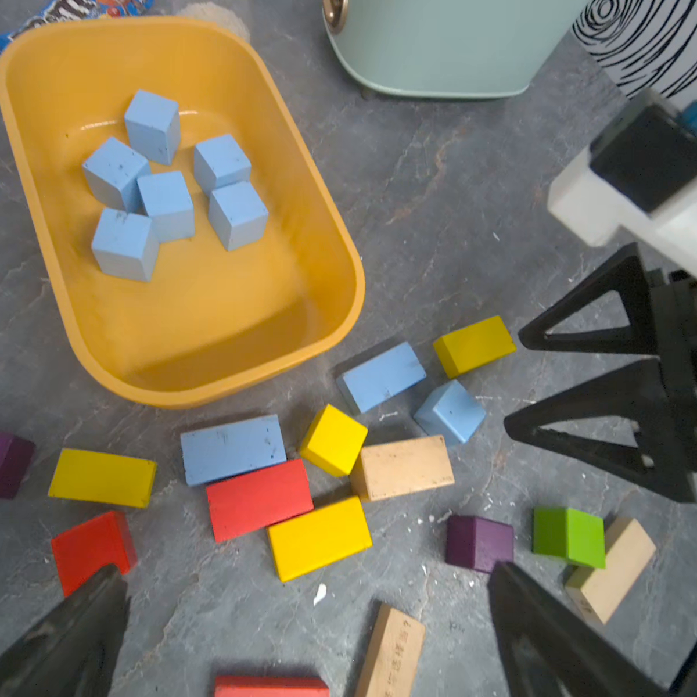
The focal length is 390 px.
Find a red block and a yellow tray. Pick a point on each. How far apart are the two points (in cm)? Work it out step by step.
Red block: at (261, 497), depth ≈ 23.0 cm
Yellow tray: at (176, 340), depth ≈ 26.0 cm
Gap in the image plane ≈ 10.6 cm
Depth gap = 26.0 − 23.0 = 3.0 cm
Straight-line distance = √(gap in the image plane² + depth gap²) = √(10.6² + 3.0²) = 11.0 cm
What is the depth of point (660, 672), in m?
0.270
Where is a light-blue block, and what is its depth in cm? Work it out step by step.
Location: (226, 451)
Opposite edges: (183, 460), (282, 439)
Size in pixels = √((282 − 183)² + (460 − 439)²) = 101 px
Actual size ≈ 5.9 cm
Depth = focal length × actual size / size in pixels = 390 × 5.9 / 101 = 22.8 cm
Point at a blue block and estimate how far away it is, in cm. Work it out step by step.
Location: (393, 371)
Opposite edges: (371, 359), (391, 396)
Size in pixels = √((391 − 371)² + (396 − 359)²) = 42 px
Actual size ≈ 2.8 cm
Depth = focal length × actual size / size in pixels = 390 × 2.8 / 42 = 26.0 cm
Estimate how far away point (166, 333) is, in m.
0.260
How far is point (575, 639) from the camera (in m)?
0.067
